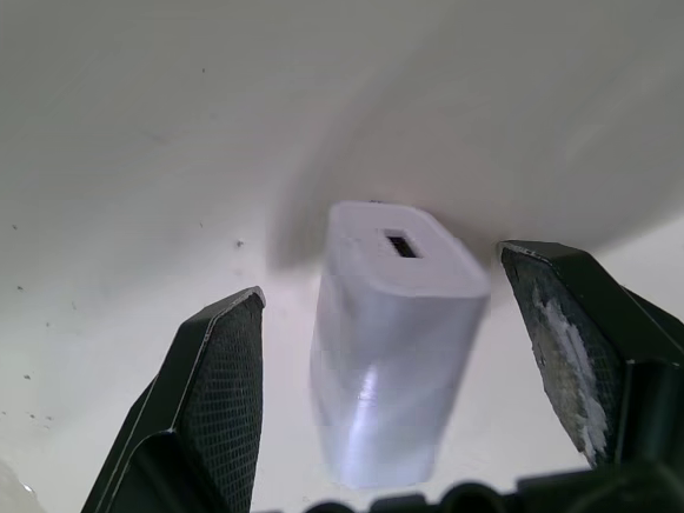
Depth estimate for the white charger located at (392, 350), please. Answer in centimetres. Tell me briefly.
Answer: Estimated at 7.8 cm.
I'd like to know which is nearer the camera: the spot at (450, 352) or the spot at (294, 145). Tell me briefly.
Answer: The spot at (450, 352) is closer to the camera.
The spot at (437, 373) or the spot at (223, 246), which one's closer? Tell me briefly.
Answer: It's the spot at (437, 373).
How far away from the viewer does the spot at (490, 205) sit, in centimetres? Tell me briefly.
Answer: The camera is 10.1 cm from the spot at (490, 205).
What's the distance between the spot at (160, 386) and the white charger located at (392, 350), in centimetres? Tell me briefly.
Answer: Just about 3.7 cm.
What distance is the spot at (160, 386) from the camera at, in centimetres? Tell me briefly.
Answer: Roughly 6.8 cm.
